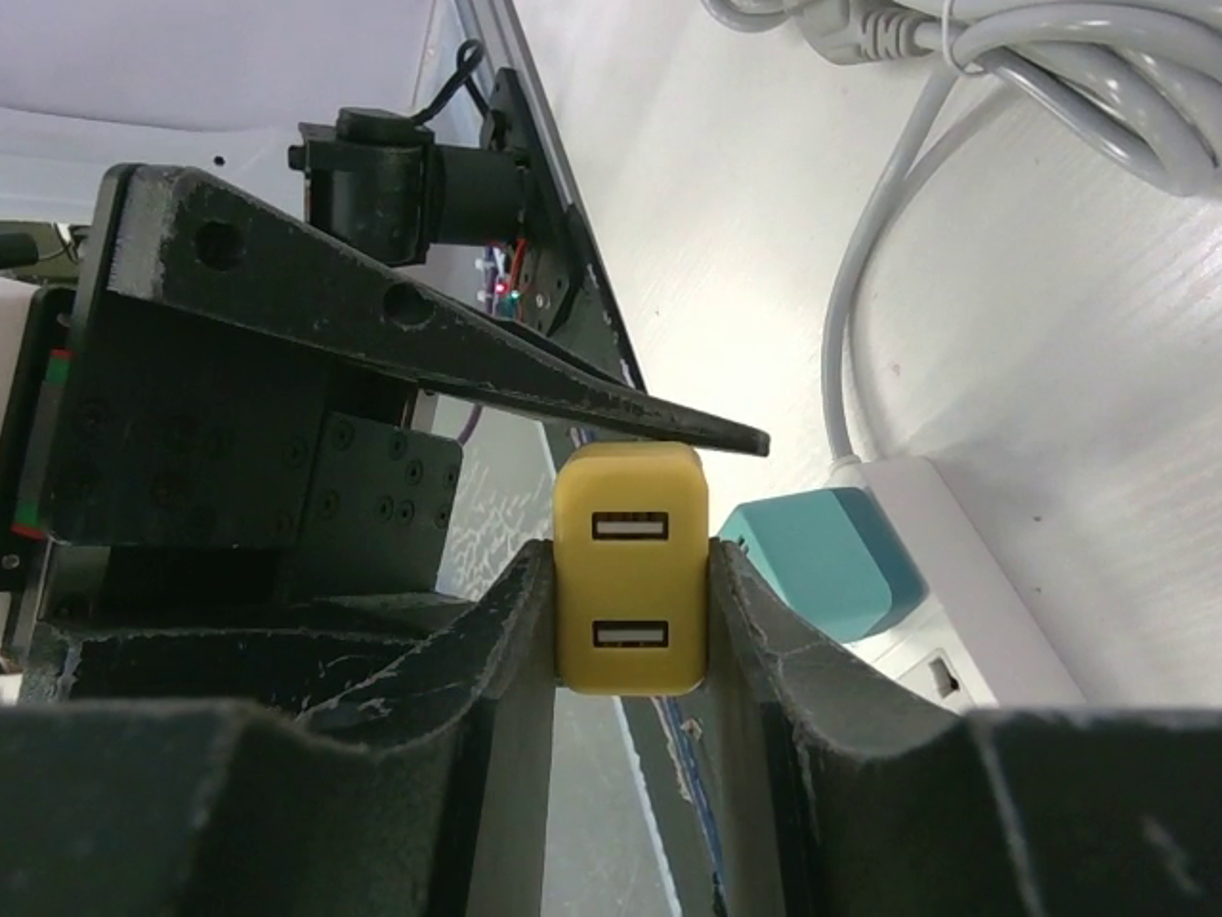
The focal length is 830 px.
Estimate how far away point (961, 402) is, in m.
0.256
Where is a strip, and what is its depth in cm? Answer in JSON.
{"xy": [963, 612], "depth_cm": 23.0}
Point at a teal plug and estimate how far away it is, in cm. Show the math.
Pixel: (810, 554)
Endpoints: (777, 497), (900, 620)
Size in pixels = √((900 - 777)² + (620 - 497)²) = 174 px
Actual size ≈ 4.8 cm
Distance from the camera = focal length × actual size / size in pixels = 830 × 4.8 / 174 = 22.9 cm
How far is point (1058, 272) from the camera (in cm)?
22.4
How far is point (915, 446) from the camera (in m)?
0.274
